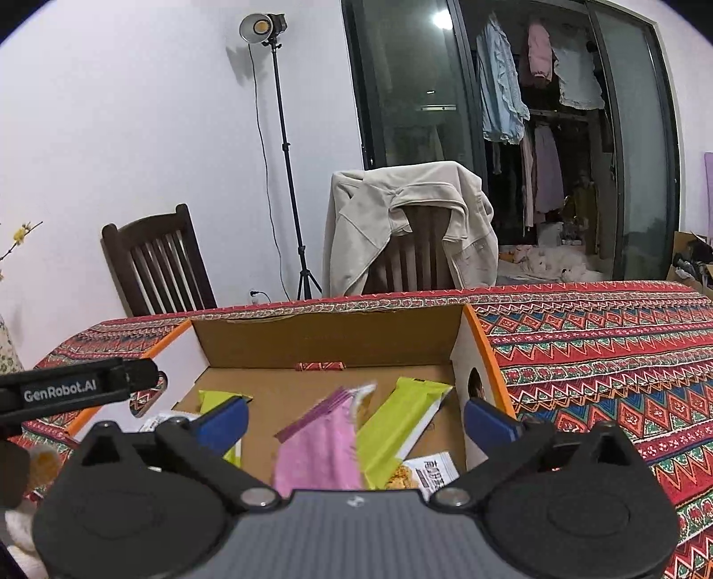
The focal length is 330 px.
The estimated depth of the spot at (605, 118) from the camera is 217.0 cm.
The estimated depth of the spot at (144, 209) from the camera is 82.3 cm.
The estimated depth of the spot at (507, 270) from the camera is 279.7 cm.
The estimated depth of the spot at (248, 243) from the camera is 146.2 cm.
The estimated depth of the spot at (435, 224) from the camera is 101.7 cm.
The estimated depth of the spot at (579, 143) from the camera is 262.6 cm.
